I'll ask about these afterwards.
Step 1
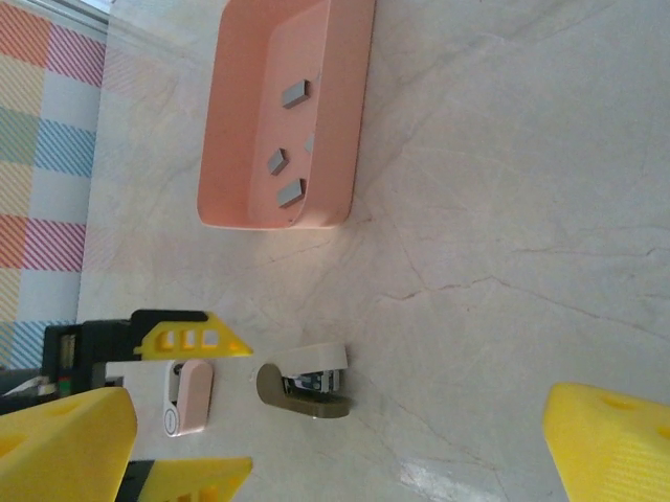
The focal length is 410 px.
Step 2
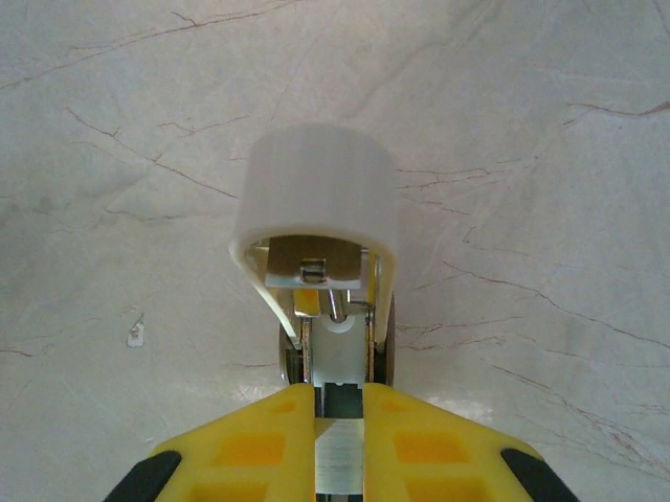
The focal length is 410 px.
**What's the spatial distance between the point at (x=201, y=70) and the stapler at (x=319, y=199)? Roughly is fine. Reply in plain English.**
Around 8 cm.

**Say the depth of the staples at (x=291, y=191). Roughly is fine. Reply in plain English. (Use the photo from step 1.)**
Depth: 29 cm.

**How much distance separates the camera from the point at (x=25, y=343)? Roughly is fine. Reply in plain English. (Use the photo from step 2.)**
I'd estimate 13 cm.

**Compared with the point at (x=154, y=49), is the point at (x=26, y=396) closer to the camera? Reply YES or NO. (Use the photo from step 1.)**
YES

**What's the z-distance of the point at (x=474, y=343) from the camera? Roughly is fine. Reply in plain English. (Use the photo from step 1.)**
Close to 20 cm.

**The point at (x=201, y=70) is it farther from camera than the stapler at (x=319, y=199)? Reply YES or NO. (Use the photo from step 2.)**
YES

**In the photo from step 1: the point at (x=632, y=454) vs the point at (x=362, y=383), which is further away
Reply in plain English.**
I'd go with the point at (x=362, y=383).

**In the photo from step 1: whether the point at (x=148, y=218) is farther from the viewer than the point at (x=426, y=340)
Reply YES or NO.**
YES

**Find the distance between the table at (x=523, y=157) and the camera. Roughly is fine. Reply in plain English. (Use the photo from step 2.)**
11 cm from the camera.

